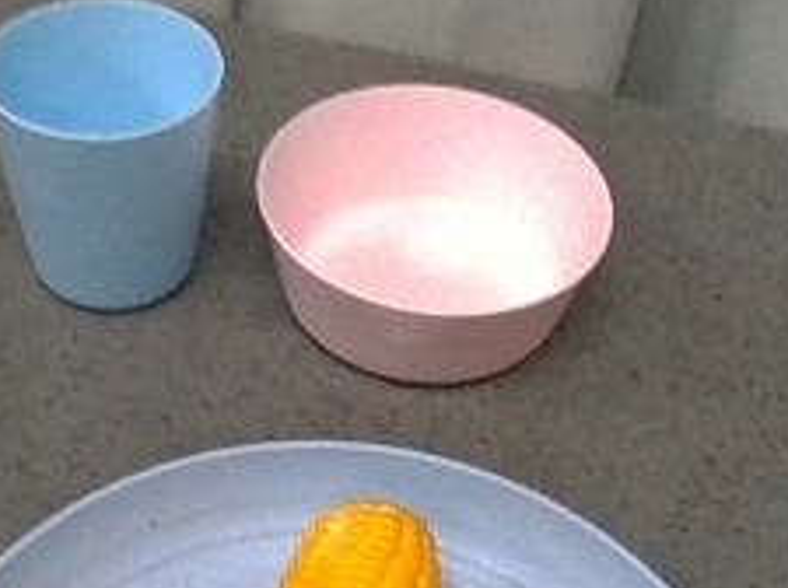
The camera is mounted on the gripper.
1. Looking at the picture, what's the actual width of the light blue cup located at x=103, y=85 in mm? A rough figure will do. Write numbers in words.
sixty-nine millimetres
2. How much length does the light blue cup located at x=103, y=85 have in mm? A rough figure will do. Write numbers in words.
one hundred three millimetres
